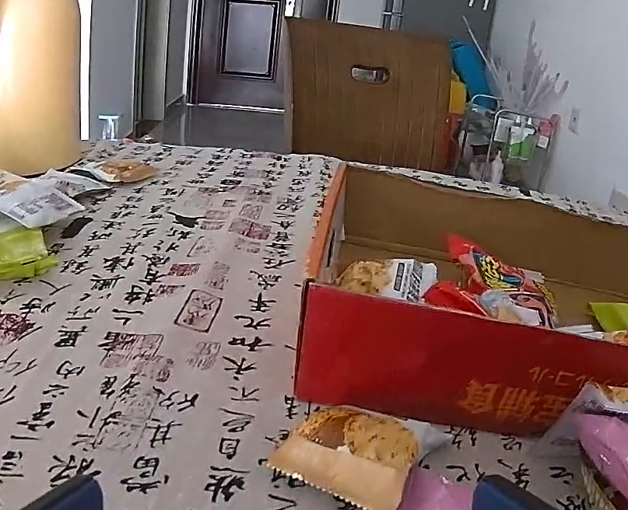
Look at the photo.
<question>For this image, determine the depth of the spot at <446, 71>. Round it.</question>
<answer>The depth is 1.3 m.</answer>
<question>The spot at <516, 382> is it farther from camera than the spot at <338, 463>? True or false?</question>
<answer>True</answer>
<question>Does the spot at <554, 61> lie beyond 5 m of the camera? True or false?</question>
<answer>False</answer>
